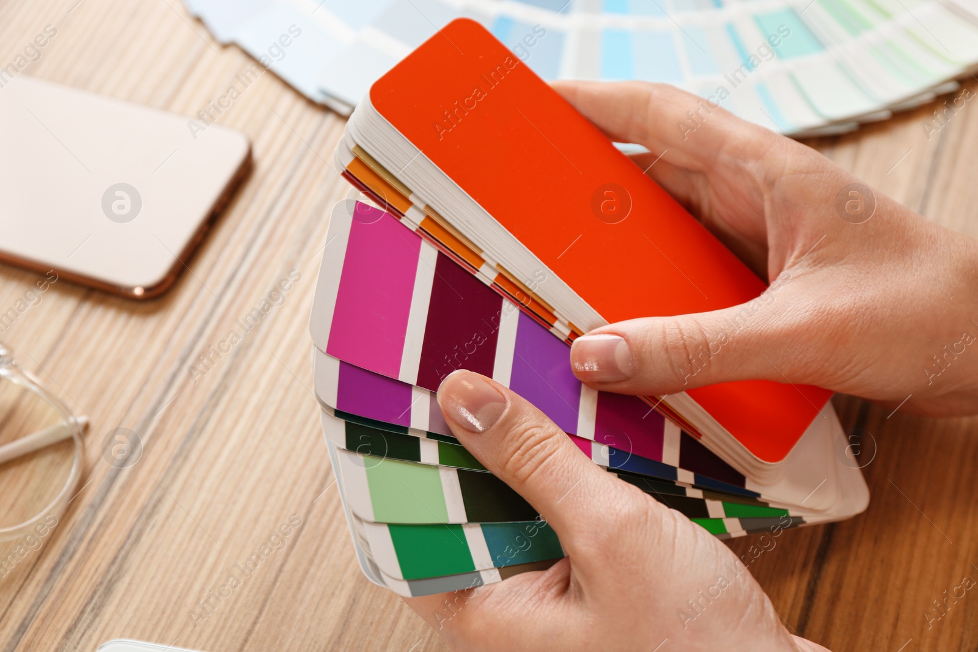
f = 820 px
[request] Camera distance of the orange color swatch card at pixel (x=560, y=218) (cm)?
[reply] About 20.1 centimeters.
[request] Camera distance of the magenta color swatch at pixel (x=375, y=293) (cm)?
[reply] About 18.4 centimeters.
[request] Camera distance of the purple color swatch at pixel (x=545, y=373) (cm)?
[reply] About 19.8 centimeters.
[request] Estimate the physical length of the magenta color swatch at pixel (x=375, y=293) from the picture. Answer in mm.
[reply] About 35 millimeters.
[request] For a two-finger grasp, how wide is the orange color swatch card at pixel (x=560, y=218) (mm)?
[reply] About 45 millimeters.
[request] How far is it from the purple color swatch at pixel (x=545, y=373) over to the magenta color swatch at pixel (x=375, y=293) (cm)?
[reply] About 4.6 centimeters.
